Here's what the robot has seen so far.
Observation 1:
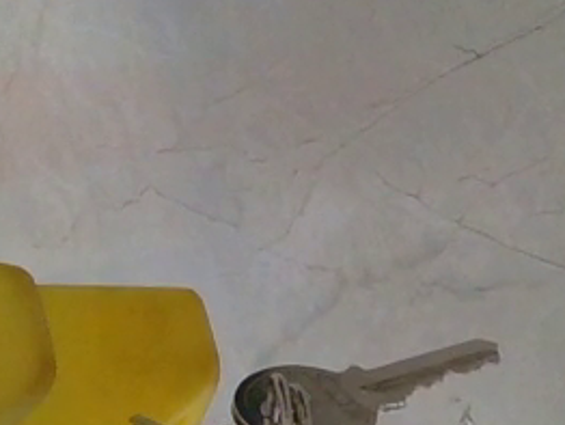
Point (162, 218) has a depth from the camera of 32 centimetres.
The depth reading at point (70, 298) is 13 centimetres.
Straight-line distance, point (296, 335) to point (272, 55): 9 centimetres.
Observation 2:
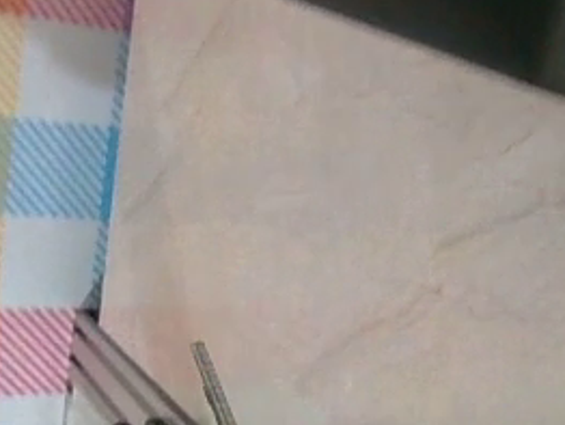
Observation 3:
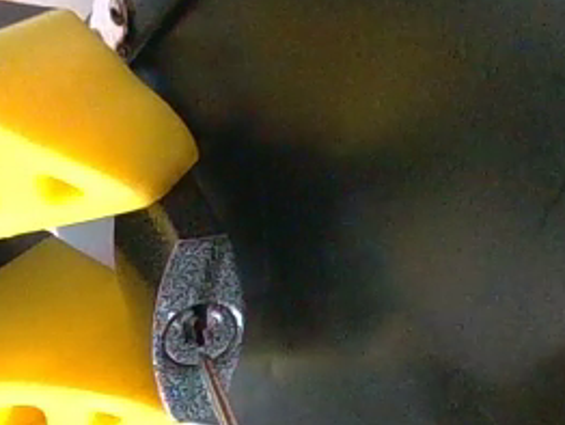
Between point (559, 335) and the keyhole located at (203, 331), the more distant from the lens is the keyhole located at (203, 331).
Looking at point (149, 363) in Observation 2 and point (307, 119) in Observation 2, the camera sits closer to point (307, 119) in Observation 2.
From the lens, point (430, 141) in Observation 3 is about 9 centimetres away.
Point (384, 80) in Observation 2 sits 41 centimetres from the camera.
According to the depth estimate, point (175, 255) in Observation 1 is 32 centimetres from the camera.
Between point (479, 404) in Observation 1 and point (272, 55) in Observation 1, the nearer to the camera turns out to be point (479, 404) in Observation 1.
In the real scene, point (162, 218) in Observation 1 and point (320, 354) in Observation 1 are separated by 10 centimetres, point to point.
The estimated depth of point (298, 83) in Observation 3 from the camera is 11 centimetres.
